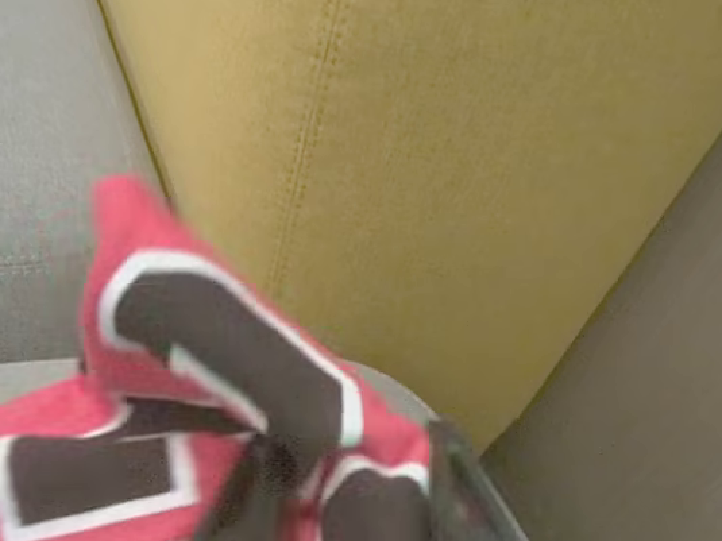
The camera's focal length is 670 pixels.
[INFO] distance from camera to the spot at (285, 266): 395 mm
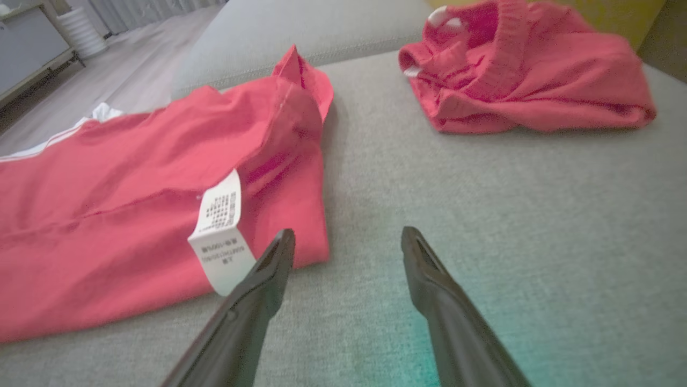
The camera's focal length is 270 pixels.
[INFO] distance from camera to the garment seen at (133, 215): 165 mm
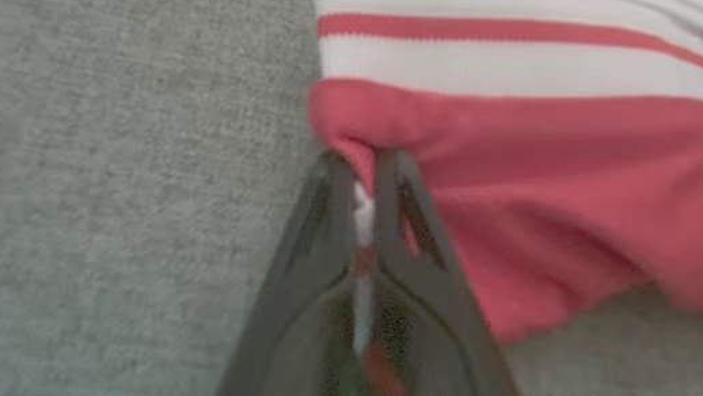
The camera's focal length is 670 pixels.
[INFO] distance from camera to the spot at (75, 350): 86 mm
